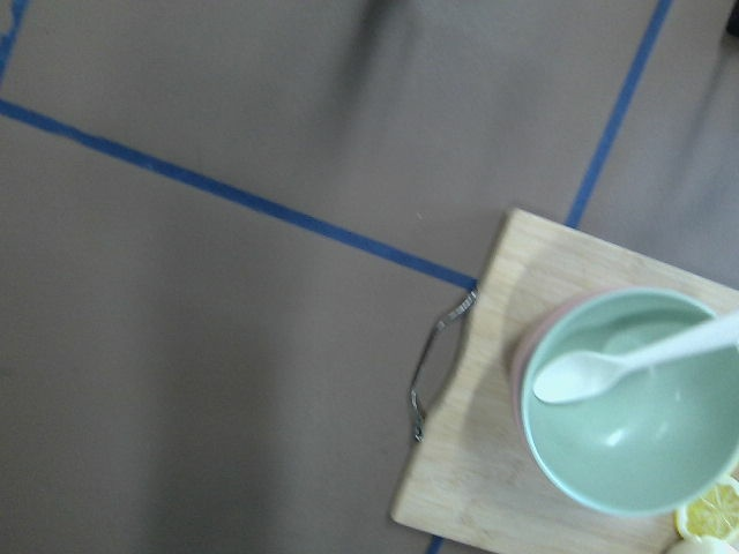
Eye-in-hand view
### Point to a bowl, then give the depth in centimetres.
(624, 426), 37.2 cm

### the depth at pixel (62, 137) in centimetres? Reply in plain English.
Depth: 35.8 cm.

### Q: distance between pixel (371, 284) and pixel (646, 416) in centimetres? Reply in plain English.
Somewhere around 21.2 cm.

